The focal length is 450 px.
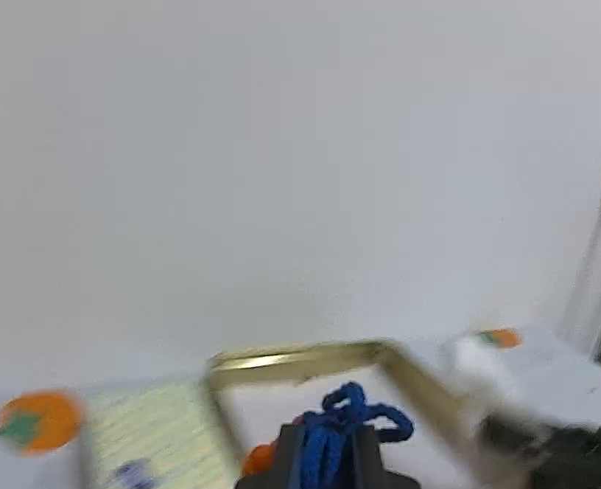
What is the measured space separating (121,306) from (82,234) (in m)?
0.079

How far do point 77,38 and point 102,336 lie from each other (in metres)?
0.274

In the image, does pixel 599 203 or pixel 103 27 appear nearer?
pixel 103 27

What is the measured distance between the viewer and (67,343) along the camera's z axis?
38.8cm

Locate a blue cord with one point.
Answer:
(339,437)

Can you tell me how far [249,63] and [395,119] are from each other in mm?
168

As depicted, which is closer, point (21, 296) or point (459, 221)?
point (21, 296)

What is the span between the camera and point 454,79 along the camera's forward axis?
0.480 meters

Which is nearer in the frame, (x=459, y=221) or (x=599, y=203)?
(x=459, y=221)

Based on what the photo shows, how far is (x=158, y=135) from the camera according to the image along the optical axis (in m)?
0.376

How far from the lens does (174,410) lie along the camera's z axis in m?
0.290

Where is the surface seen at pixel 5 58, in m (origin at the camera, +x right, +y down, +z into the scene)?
(-0.242, -0.166, 0.295)

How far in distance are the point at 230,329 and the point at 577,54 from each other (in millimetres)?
635

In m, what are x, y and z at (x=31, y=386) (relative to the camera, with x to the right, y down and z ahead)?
(-0.268, 0.127, 0.374)

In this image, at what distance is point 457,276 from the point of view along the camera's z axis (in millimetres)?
585

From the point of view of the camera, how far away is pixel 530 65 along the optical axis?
20.66 inches

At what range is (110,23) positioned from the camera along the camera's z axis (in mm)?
325

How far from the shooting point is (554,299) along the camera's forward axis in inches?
28.43
